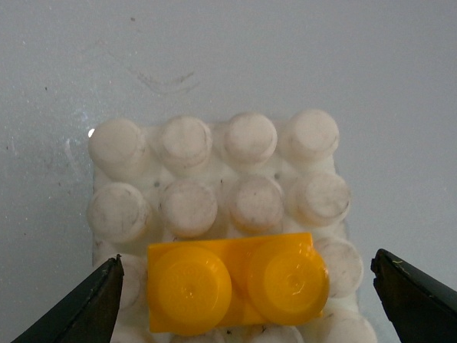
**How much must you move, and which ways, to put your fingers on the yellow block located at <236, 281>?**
left 1 millimeter, down 8 millimeters, back 5 millimeters

